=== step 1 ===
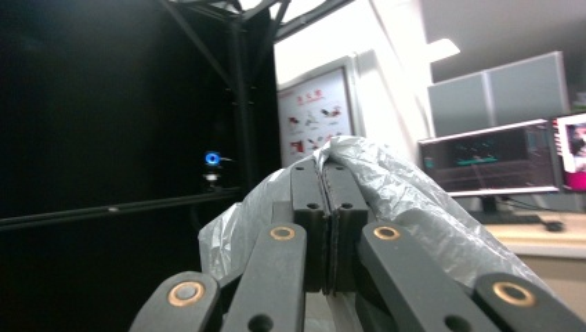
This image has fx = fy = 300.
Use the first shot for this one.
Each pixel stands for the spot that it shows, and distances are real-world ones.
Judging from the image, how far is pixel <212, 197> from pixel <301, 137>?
Around 613 millimeters
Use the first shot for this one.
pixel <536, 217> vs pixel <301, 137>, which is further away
Pixel <301, 137>
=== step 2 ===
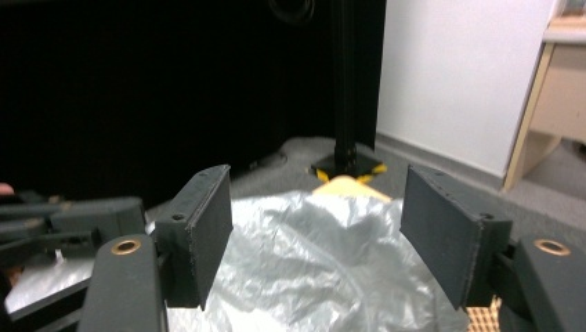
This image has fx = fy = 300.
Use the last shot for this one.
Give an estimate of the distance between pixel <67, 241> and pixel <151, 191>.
Around 1277 millimeters
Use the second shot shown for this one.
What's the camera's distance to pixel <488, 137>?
Around 1380 millimeters
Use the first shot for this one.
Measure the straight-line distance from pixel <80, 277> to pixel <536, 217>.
Around 1945 millimeters
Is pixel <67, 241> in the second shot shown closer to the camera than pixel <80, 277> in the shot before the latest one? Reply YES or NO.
YES
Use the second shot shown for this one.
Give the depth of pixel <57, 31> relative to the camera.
Around 903 millimeters
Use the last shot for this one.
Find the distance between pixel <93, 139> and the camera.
Around 1085 millimeters
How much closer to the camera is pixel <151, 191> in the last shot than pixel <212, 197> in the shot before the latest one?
244 millimeters
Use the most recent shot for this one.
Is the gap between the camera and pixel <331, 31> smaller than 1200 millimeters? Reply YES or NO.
NO
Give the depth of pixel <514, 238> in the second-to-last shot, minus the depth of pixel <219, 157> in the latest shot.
-284 millimeters
